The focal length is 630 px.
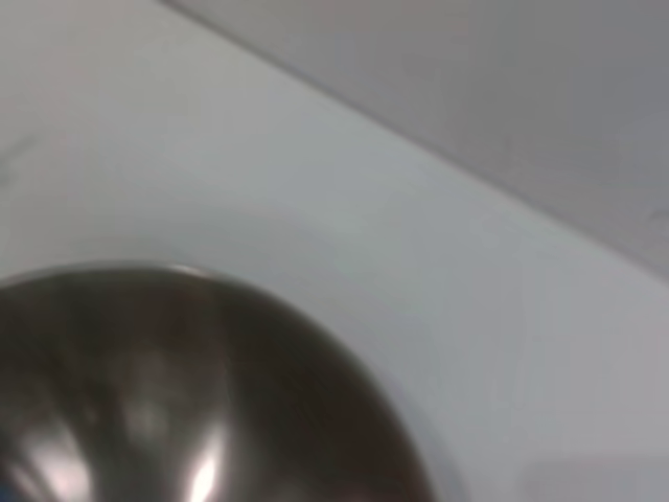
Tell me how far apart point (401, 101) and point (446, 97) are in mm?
32

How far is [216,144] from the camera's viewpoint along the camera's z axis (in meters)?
0.382

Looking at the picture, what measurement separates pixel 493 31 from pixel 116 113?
225mm

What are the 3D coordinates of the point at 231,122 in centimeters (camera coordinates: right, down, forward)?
(-6.8, -8.0, 39.3)

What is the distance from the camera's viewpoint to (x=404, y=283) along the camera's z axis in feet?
1.124

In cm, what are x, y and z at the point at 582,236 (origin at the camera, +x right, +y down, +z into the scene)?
(14.2, -0.9, 37.5)

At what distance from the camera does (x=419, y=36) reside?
341 mm

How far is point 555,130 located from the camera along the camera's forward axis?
1.098 feet

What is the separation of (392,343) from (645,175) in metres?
0.154

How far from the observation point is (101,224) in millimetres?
343

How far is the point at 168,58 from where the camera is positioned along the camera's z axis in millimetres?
419

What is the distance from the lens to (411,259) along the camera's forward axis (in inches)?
13.84

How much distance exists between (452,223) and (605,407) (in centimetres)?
12.6

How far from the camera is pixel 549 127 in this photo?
0.335m

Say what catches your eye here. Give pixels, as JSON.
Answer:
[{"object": "bowl", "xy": [157, 387]}]
